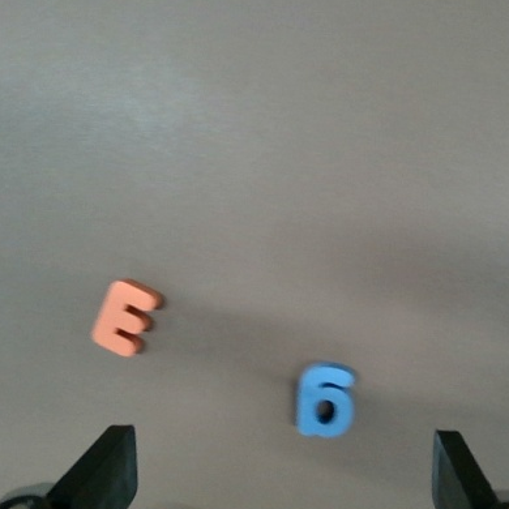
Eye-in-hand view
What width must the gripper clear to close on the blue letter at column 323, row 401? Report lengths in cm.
2.4 centimeters
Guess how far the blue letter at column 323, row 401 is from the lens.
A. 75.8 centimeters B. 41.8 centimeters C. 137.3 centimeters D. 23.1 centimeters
D
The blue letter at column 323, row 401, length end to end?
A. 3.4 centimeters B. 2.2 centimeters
A
